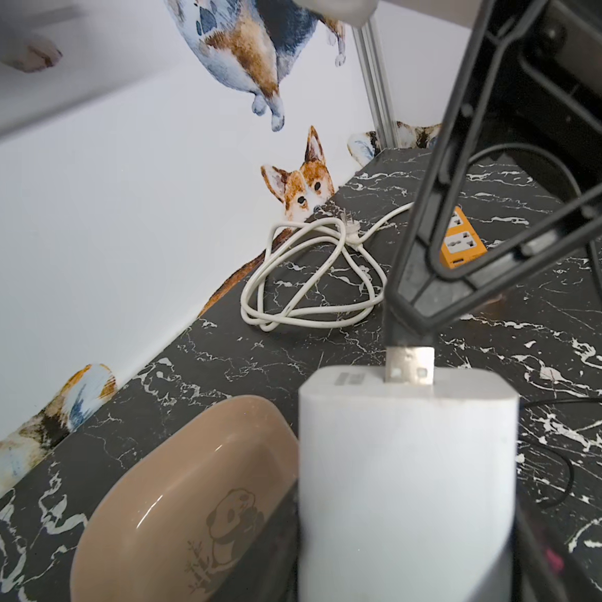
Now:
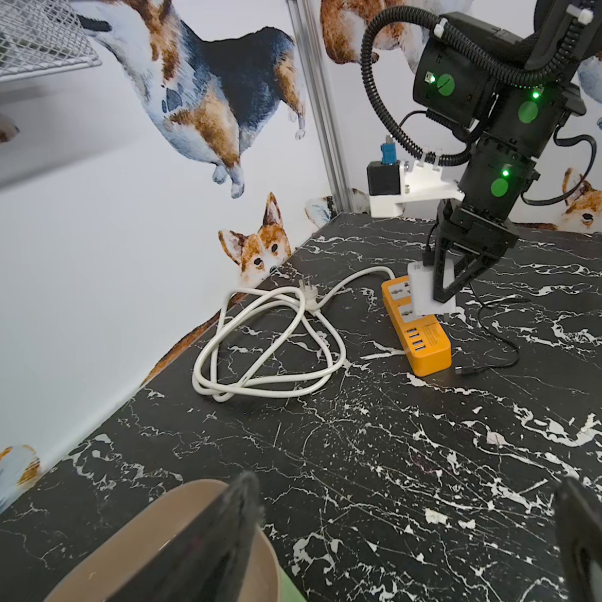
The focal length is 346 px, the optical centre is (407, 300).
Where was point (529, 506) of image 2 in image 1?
[587, 444]
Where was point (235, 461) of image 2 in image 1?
[280, 385]
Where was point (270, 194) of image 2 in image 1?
[311, 127]
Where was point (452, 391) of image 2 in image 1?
[501, 324]
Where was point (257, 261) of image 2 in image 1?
[301, 199]
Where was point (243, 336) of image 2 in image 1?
[287, 271]
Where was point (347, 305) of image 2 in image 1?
[390, 240]
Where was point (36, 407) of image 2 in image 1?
[107, 330]
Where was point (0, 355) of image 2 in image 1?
[71, 281]
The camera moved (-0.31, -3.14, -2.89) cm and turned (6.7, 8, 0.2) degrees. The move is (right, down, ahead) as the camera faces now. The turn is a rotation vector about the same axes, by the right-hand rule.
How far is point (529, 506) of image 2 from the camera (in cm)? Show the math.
In image 1: (587, 444)
Lens distortion: small, but non-square pixels can throw off triangulation
Depth ~ 30.0 cm
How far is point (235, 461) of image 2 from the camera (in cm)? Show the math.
In image 1: (280, 385)
Lens distortion: small, but non-square pixels can throw off triangulation
Depth ~ 36.5 cm
